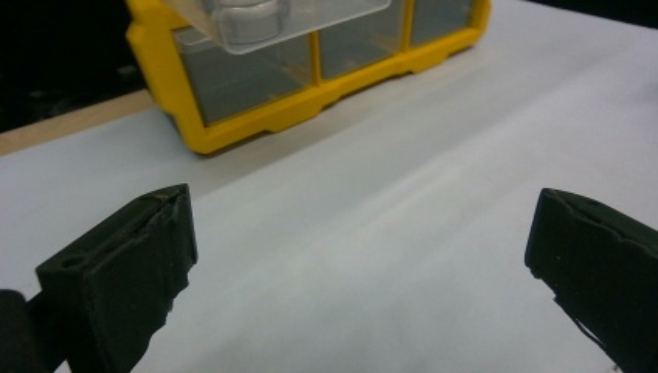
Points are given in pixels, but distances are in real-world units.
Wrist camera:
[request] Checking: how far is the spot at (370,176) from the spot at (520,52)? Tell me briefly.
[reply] Somewhere around 31.2 cm.
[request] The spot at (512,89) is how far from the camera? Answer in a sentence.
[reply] It's 35.9 cm away.
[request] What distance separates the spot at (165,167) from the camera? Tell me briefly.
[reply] 28.6 cm.
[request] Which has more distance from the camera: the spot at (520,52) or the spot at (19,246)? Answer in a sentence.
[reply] The farther one is the spot at (520,52).
